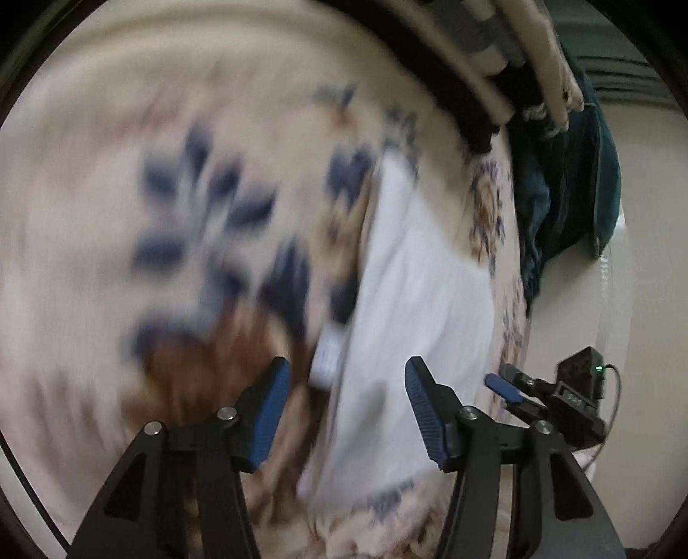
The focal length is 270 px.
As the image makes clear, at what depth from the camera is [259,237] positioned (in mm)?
111

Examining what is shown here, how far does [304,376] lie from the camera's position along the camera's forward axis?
0.443 ft

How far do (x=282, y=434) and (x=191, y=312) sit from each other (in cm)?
8.3

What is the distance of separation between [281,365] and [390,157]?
0.519 ft

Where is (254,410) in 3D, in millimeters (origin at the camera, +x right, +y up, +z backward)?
(-33, -40, -80)

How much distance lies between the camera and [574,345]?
74.5 cm

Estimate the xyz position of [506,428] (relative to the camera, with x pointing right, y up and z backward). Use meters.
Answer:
(0.054, -0.047, -0.071)

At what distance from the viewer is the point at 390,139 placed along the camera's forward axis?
17.5 cm

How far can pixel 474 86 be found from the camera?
8.50 inches

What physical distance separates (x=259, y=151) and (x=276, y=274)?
0.06m

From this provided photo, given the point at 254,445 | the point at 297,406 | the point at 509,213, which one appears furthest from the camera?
the point at 509,213

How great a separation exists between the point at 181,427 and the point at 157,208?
0.262 feet

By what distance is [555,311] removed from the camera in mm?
840

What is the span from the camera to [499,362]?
0.49m

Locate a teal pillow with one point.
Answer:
(601, 181)

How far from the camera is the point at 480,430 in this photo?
2.63 inches

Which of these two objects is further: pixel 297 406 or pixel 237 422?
pixel 297 406

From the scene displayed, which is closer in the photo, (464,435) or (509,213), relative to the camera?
(464,435)
